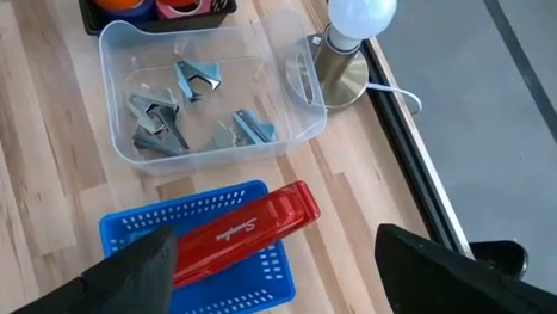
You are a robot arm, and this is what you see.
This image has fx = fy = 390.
**What's the z-distance of the stapler seen at (x=245, y=235) from the camera? In cm, please.**
29.8

**Tell me which of the spot at (x=533, y=30) and the blue basket seen at (x=216, y=299) is more distant from the lens.**
spot at (x=533, y=30)

**Relative to the spot at (x=59, y=77), how far back does the spot at (x=545, y=171) sit? In cm, please.**
118.6

**Does the spot at (x=345, y=194) lie farther from the camera than the spot at (x=450, y=99)? Write 1 for yes and 0 for no.**
0

